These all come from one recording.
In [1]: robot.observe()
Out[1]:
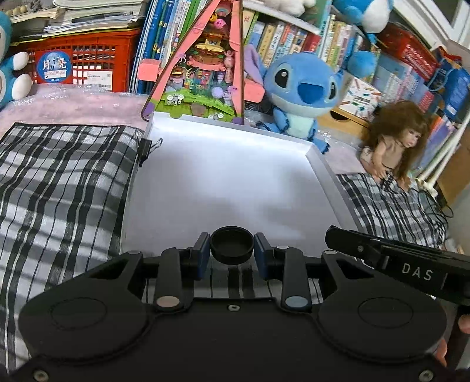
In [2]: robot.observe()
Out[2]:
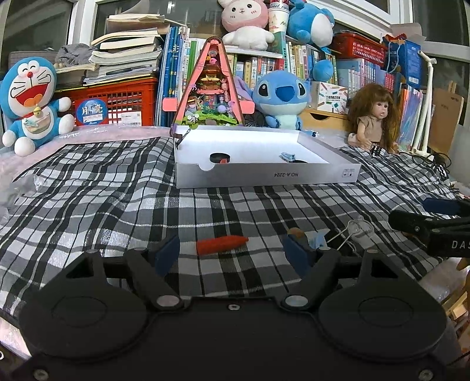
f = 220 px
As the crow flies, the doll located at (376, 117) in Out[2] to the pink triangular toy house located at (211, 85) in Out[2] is 0.51 m.
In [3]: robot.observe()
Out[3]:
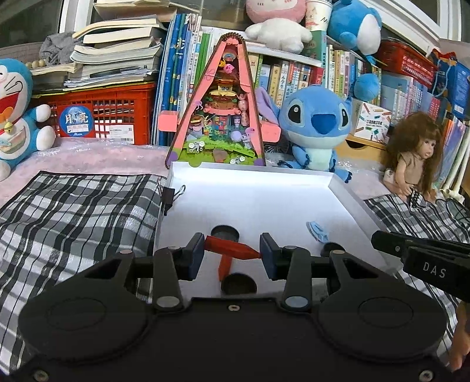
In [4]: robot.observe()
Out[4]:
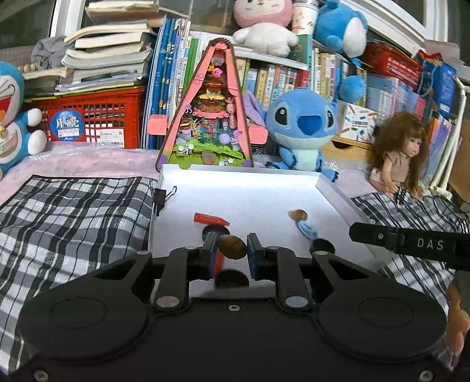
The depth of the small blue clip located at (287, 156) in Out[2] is 0.39 m.
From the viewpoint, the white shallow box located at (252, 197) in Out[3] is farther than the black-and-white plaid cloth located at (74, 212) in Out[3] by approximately 0.09 m.
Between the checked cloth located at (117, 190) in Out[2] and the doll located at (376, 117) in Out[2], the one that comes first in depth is the checked cloth.
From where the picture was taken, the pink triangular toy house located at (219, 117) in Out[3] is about 0.36 m away.
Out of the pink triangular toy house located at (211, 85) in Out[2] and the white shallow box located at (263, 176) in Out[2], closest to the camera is the white shallow box.
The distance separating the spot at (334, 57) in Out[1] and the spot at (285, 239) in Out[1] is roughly 0.48 m.
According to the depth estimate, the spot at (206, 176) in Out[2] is 0.27 m from the camera.
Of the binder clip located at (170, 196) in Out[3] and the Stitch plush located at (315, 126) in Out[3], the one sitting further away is the Stitch plush.
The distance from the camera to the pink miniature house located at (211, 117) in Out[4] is 0.37 m.
